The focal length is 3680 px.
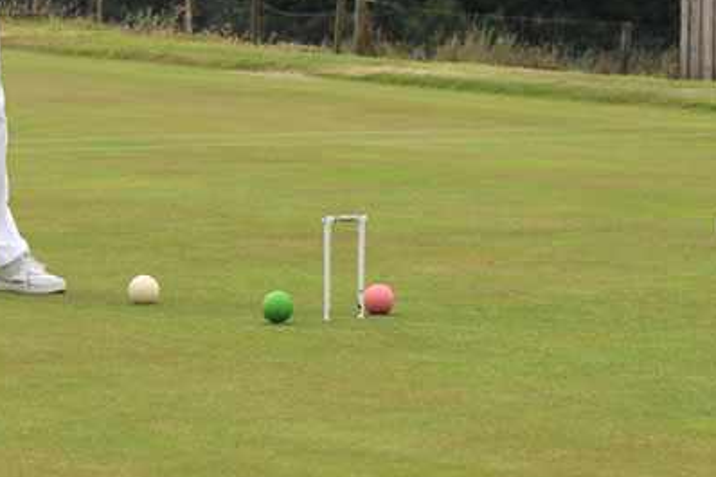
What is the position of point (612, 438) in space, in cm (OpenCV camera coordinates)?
(72, 56, 1039)

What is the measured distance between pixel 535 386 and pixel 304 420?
4.02 feet

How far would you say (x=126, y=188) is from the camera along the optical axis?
23.5m

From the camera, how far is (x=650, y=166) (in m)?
26.6

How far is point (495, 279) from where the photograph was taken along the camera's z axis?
1625 centimetres

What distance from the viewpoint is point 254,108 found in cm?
3758

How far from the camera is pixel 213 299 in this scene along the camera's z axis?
1516 cm

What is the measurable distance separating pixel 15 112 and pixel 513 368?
937 inches

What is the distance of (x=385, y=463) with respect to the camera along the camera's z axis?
386 inches

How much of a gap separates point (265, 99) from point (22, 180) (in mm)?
15862

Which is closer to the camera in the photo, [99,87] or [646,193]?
[646,193]

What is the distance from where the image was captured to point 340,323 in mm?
14053

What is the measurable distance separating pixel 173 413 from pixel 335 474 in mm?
1449

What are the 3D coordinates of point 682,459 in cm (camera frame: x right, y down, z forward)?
(87, 60, 992)

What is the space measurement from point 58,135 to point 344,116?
209 inches

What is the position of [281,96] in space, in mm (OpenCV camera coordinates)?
(-853, -1585, 40992)

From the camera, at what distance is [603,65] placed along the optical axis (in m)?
60.1

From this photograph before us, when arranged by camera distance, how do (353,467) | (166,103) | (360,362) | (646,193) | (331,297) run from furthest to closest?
(166,103), (646,193), (331,297), (360,362), (353,467)

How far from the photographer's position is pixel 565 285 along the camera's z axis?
15.9 meters

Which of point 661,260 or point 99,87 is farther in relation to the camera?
point 99,87

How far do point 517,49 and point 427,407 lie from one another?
52.8 meters

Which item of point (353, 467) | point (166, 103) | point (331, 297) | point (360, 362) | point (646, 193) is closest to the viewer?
point (353, 467)

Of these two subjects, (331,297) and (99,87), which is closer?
(331,297)
